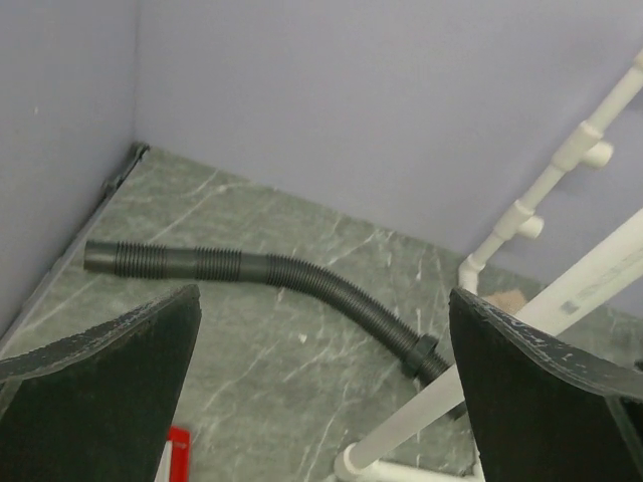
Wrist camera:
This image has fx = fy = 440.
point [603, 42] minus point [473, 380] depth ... 16 in
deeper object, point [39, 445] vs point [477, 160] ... Point [477, 160]
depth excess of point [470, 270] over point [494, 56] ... 8 in
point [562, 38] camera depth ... 21 in
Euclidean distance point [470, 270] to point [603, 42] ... 15 in
